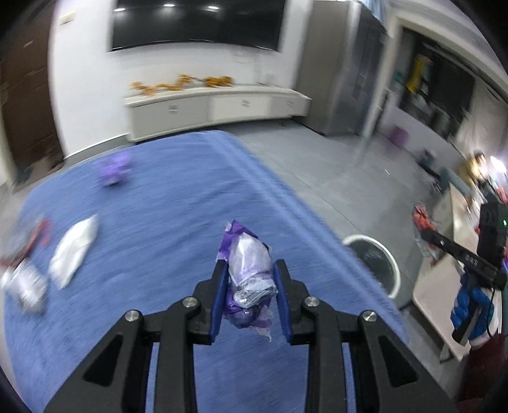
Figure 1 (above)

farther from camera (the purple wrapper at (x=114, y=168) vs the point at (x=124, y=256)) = The purple wrapper at (x=114, y=168).
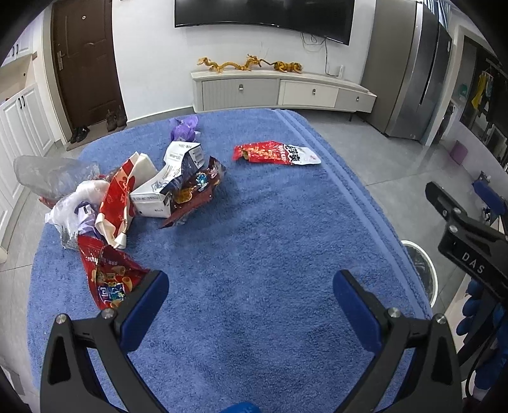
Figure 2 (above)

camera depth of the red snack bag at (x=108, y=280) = 0.135 m.
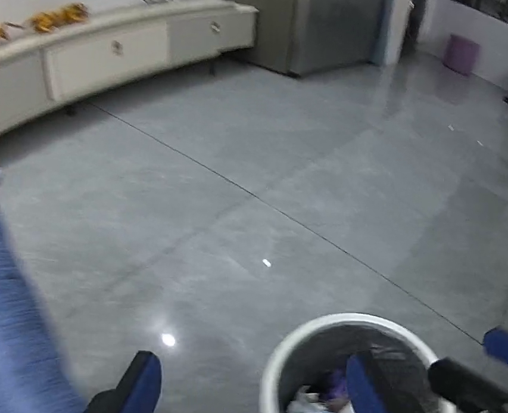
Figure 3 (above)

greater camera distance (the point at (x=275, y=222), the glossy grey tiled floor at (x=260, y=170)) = The glossy grey tiled floor at (x=260, y=170).
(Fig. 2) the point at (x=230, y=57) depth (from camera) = 1.152 m.
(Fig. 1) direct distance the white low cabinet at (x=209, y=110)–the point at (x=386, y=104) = 3.228 m.
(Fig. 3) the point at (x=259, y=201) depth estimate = 1.067 m.
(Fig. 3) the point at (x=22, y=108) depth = 1.161 m.
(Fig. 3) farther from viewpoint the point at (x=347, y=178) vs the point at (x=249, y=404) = The point at (x=347, y=178).
